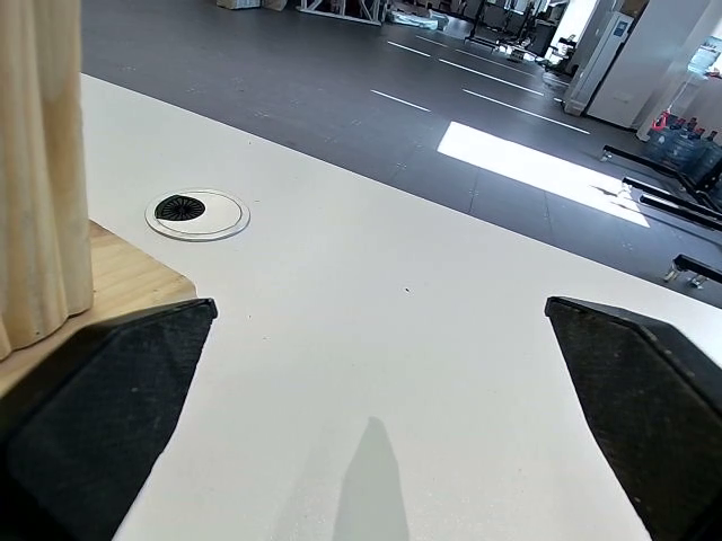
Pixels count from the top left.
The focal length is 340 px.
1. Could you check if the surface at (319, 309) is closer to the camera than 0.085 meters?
No.
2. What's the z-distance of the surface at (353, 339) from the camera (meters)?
Roughly 0.191 meters.
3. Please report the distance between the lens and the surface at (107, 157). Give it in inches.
Roughly 10.3 inches.
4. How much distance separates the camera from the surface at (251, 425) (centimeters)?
Roughly 14.6 centimeters.
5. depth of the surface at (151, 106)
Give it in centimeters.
Roughly 34.1 centimeters.
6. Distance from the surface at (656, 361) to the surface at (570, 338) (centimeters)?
Roughly 2.7 centimeters.
